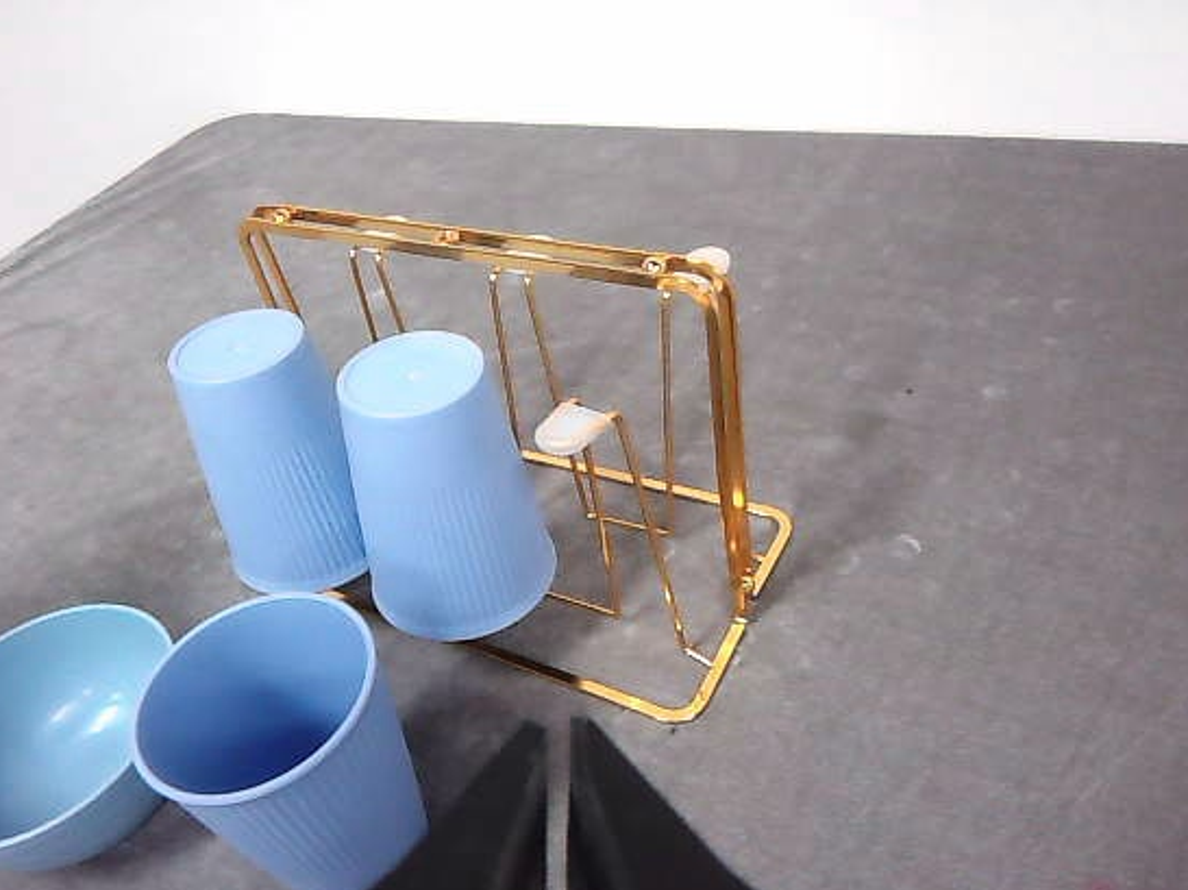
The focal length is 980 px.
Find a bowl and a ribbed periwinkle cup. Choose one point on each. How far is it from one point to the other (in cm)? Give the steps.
Bowl: pixel (9, 773), depth ≈ 43.2 cm
Ribbed periwinkle cup: pixel (460, 549), depth ≈ 38.1 cm
Offset in the image plane ≈ 22.5 cm
Depth offset = 43.2 - 38.1 = 5.1 cm
Straight-line distance = √(offset in the image plane² + depth offset²) = √(22.5² + 5.1²) = 23.1 cm
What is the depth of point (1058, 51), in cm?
62.2
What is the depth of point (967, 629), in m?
0.405
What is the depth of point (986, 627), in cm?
40.4
